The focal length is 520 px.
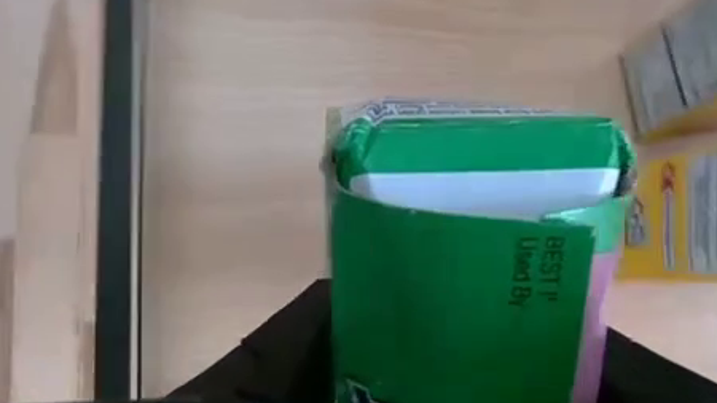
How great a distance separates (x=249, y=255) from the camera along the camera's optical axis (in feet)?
0.69

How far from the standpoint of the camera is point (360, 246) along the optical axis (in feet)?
0.21

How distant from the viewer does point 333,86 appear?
0.730 feet

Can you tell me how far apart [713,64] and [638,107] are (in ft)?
0.15

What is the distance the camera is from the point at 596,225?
59 mm

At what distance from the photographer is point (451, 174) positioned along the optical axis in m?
0.06

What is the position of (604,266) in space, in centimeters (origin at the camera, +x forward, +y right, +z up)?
(6.0, 2.9, -0.8)

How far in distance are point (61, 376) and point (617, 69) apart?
0.37 m

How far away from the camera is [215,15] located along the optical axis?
0.22m

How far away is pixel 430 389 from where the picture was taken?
66mm

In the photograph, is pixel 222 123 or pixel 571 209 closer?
pixel 571 209

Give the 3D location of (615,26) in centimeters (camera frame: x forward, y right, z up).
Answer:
(23.4, 11.9, 8.1)

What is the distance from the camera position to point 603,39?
0.23 metres

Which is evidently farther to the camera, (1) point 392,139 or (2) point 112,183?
(2) point 112,183

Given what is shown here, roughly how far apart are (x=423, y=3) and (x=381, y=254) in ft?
0.63

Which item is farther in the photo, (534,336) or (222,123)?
(222,123)

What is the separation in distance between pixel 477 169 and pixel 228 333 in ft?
0.56

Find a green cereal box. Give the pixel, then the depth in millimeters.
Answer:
[474,309], 61 millimeters
